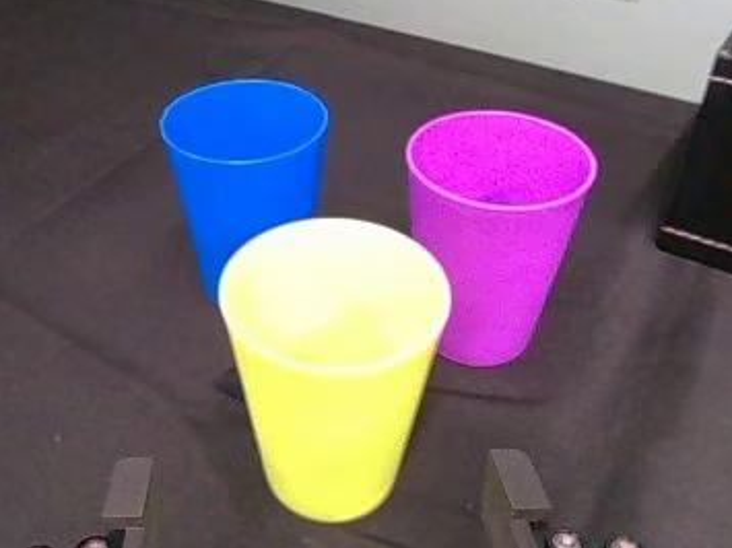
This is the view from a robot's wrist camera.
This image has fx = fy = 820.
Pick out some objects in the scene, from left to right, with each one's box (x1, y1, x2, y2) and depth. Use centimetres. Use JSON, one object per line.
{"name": "blue cup", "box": [161, 78, 330, 299], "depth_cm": 35.2}
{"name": "yellow cup", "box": [219, 218, 452, 521], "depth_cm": 27.0}
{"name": "purple cup", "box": [406, 111, 598, 367], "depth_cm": 32.1}

